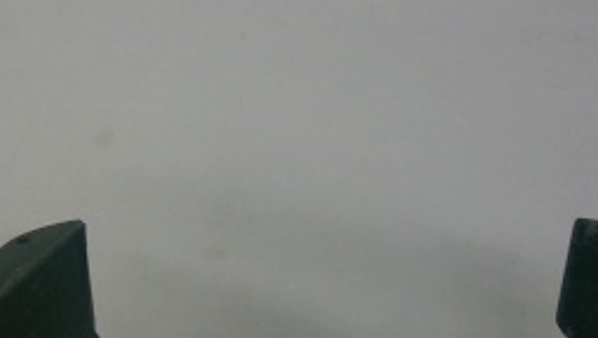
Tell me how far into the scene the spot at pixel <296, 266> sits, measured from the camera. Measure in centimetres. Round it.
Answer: Close to 14 centimetres.
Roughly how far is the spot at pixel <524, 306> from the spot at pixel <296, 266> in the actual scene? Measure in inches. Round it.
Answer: Somewhere around 2 inches.
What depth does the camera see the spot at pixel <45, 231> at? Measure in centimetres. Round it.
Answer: Looks like 8 centimetres.
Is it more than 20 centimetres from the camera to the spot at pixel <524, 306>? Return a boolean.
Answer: False
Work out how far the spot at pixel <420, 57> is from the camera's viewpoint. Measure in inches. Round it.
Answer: I'd say 8 inches.
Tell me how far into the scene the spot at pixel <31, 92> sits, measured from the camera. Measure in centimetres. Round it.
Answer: Depth: 19 centimetres.
